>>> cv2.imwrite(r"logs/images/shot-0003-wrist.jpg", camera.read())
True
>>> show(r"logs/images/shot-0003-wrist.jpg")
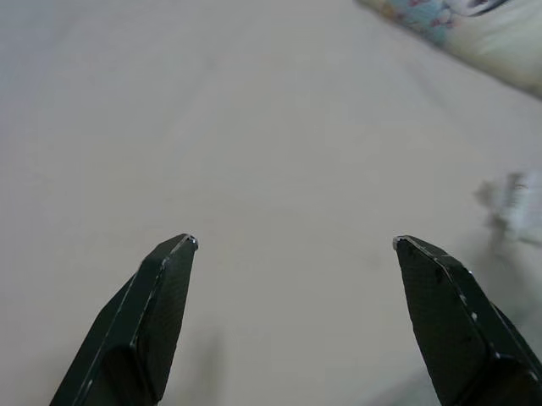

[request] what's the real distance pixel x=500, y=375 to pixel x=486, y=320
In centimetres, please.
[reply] 1.0 centimeters.
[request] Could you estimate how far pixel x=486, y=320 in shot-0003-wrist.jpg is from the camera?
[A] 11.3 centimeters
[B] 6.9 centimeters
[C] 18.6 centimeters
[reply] B
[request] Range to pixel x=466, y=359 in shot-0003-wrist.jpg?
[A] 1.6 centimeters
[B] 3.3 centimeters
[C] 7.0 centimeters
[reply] C
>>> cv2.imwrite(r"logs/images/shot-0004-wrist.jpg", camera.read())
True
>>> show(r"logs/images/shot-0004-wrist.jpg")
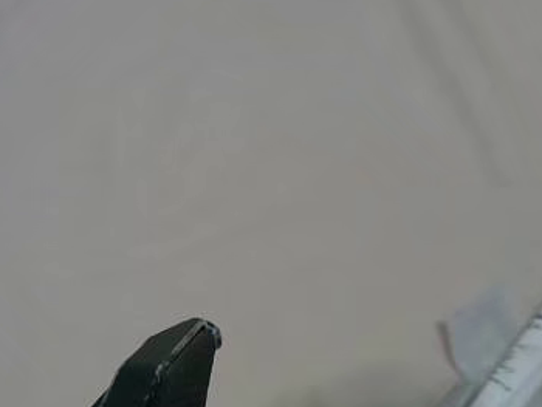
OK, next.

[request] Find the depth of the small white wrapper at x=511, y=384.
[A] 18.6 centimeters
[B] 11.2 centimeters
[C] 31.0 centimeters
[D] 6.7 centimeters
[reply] C
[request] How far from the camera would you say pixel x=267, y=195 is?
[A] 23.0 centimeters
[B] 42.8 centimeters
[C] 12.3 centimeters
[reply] B
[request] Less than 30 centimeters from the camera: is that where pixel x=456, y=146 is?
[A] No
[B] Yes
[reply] A
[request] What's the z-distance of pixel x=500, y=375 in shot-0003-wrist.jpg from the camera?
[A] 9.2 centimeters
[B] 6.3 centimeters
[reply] B
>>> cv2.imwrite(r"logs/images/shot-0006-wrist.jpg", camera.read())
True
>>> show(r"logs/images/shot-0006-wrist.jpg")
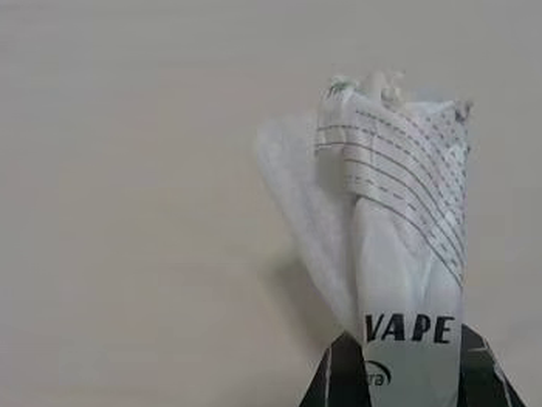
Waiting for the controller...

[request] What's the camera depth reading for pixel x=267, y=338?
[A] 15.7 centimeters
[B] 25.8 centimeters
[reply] A
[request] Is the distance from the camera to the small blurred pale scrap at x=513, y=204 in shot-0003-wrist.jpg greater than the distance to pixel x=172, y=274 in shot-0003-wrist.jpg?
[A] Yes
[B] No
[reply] A
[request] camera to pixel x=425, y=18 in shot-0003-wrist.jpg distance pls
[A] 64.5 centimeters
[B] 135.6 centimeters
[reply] A
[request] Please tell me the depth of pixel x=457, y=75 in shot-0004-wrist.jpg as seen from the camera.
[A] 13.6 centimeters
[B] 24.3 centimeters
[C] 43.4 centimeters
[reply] C
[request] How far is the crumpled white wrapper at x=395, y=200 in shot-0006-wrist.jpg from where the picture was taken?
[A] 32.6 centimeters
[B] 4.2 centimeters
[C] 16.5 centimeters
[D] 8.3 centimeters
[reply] D
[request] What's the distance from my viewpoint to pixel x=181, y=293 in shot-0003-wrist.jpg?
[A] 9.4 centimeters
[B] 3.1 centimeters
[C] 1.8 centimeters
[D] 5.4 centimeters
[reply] A
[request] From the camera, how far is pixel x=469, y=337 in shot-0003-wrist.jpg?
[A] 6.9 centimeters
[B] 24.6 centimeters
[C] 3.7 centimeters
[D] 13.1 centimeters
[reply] A
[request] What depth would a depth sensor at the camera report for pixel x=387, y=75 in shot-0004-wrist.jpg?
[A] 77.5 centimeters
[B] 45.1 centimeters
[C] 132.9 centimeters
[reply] B
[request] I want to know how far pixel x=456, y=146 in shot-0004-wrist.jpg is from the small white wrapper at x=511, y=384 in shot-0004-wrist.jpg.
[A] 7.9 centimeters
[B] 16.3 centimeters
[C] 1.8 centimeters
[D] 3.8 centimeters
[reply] B
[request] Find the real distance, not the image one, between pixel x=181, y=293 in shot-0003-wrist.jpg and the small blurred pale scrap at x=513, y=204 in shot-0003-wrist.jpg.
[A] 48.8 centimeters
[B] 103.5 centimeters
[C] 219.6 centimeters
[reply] A
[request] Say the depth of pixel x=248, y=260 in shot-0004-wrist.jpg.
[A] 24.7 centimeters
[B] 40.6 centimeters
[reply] B
